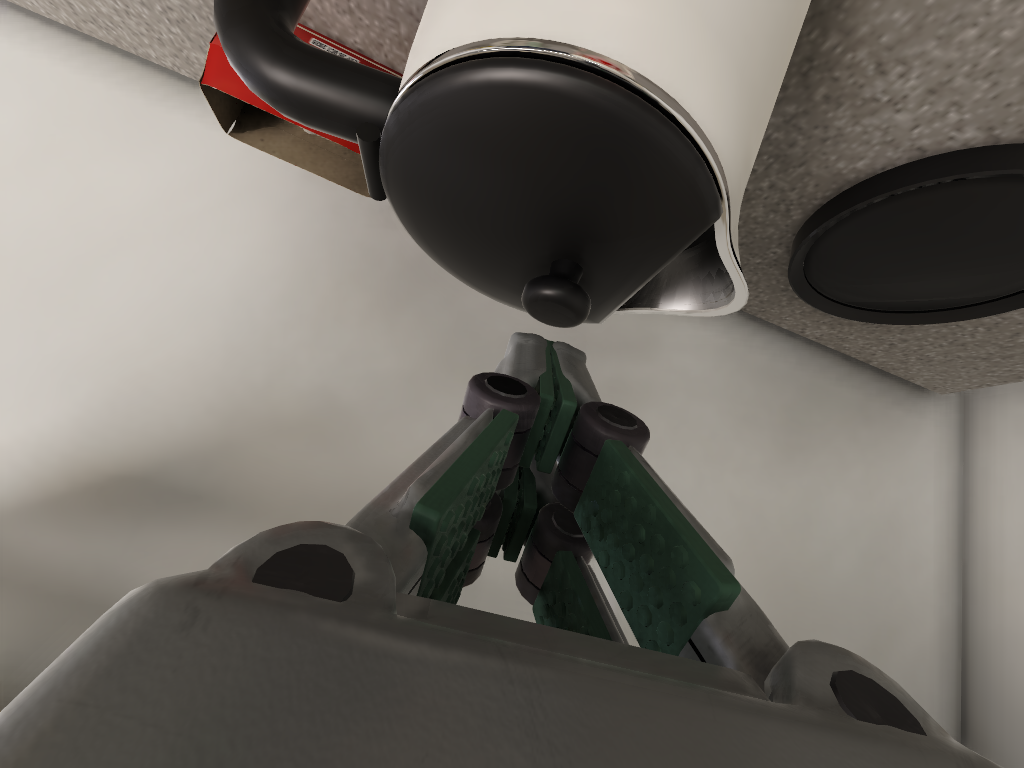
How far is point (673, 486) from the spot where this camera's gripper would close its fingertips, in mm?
350

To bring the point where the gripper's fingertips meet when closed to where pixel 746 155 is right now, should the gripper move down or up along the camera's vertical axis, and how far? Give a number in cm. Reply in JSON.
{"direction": "up", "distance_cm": 8.1}

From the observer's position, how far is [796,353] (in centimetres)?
49.3

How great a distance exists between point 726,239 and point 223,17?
0.17 metres

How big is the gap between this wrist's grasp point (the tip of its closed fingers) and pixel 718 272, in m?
0.10

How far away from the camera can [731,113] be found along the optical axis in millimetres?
107

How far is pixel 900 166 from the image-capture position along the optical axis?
0.28 m

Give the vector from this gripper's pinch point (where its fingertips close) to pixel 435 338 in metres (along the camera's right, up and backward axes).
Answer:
(-0.081, 0.059, -0.282)

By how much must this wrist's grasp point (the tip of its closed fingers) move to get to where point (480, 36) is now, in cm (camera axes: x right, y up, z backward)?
(-1.2, 9.7, 3.0)

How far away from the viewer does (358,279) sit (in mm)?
408

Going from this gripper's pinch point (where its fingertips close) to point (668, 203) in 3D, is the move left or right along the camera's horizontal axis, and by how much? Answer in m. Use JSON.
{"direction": "right", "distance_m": 0.037}

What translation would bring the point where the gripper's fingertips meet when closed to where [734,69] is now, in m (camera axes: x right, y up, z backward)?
(0.053, 0.095, 0.023)

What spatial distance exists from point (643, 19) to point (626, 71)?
0.60 inches

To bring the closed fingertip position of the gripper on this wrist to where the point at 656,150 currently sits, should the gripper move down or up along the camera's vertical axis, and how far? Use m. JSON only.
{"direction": "up", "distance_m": 0.069}

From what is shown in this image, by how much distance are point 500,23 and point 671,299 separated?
4.49 inches

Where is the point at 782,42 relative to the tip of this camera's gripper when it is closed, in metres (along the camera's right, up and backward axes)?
(0.077, 0.117, 0.004)

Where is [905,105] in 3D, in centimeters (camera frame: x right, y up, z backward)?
(23.5, 16.6, -24.5)

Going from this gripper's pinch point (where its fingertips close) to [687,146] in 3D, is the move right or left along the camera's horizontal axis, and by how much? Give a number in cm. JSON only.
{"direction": "right", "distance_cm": 3.7}

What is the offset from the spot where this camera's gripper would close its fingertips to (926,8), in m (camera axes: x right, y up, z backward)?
(0.202, 0.201, -0.077)

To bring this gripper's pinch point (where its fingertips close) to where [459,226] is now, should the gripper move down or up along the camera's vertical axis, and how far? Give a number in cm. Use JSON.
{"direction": "up", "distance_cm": 6.9}
